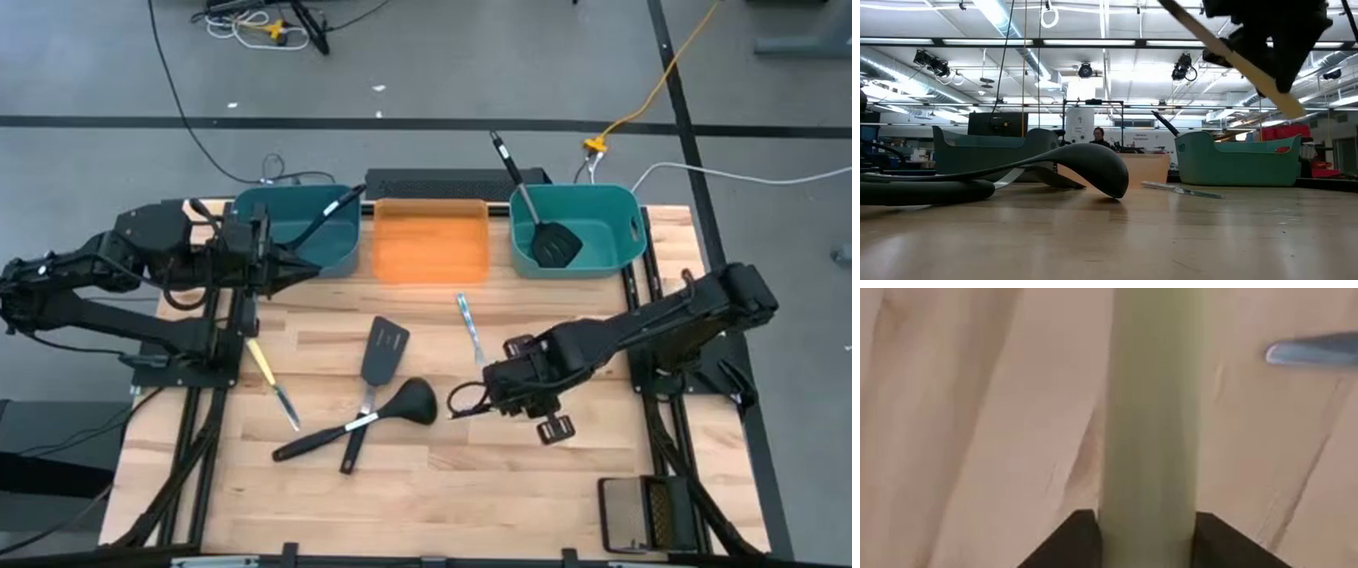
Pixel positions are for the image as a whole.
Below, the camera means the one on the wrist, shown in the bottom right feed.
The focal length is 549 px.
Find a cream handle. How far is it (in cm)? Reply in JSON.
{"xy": [1154, 474], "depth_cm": 9.1}
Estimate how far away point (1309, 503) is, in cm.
22.4
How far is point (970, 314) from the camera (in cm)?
21.2
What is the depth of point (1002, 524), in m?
0.232
